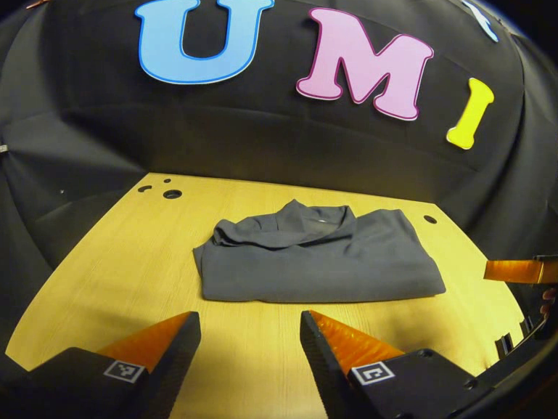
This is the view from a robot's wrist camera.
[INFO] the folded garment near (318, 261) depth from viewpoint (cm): 39.6
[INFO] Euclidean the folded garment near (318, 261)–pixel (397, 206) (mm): 494
